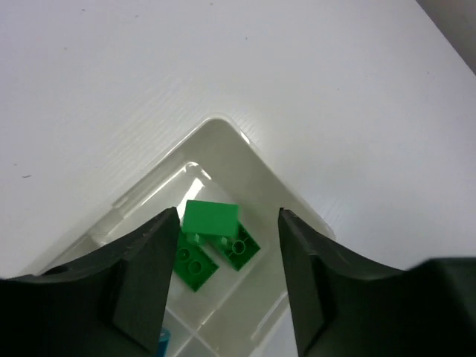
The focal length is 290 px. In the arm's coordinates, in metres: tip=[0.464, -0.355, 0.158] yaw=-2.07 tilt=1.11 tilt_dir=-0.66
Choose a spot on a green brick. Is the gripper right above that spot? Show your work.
Green brick: at (194, 265)
Where the gripper would land: (213, 220)
Gap right in the picture ≈ 0.004 m
Gap up in the picture ≈ -0.034 m
Picture right, in the arm's axes = (cos(yaw), sin(yaw)) = (cos(-2.07), sin(-2.07)) = (-0.479, -0.878)
Picture up, in the arm's axes = (-sin(yaw), cos(yaw)) = (0.878, -0.479)
Move = gap right × picture right + gap up × picture up = 0.004 × (-0.479, -0.878) + (-0.034) × (0.878, -0.479) = (-0.032, 0.013) m
Goal = tip + move = (0.464, -0.355) + (-0.032, 0.013) = (0.432, -0.342) m
Distance to move = √((-0.032)² + 0.013²) = 0.035 m
Lined up (within 0.02 m)? 0.035 ≥ 0.02, so no
